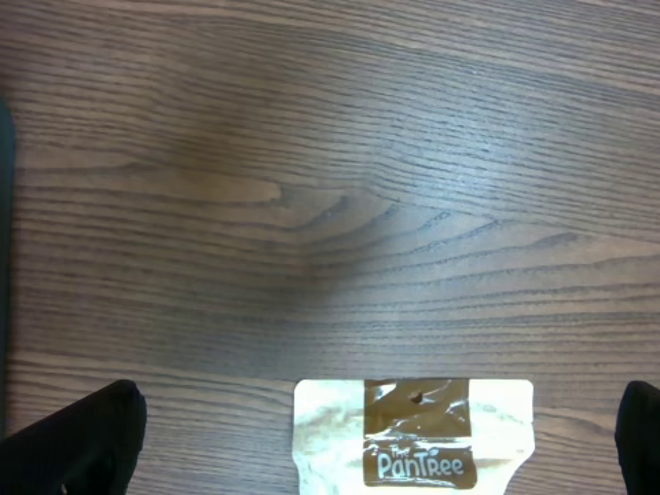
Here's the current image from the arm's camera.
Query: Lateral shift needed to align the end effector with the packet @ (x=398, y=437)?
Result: right: 0.016 m
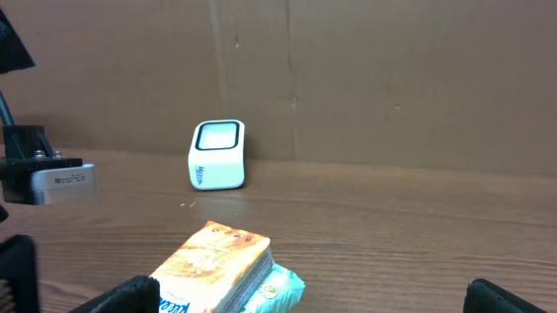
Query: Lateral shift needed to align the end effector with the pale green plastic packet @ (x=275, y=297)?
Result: left: 0.024 m
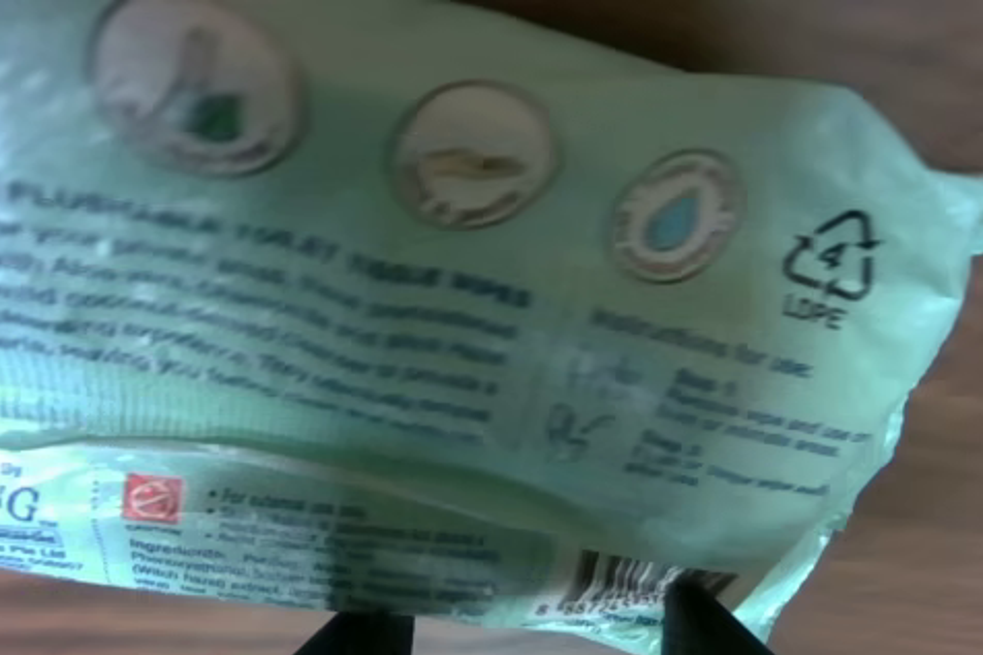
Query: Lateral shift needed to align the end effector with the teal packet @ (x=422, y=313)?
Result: left: 0.011 m
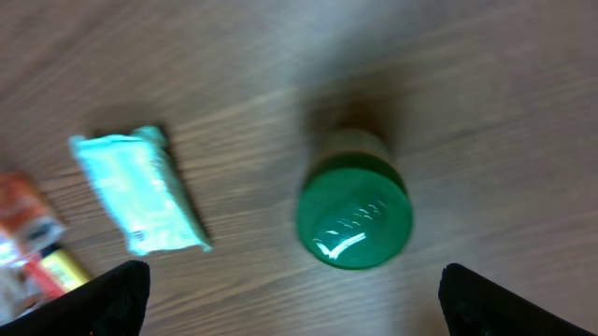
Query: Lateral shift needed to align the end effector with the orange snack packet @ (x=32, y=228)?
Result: left: 0.253 m
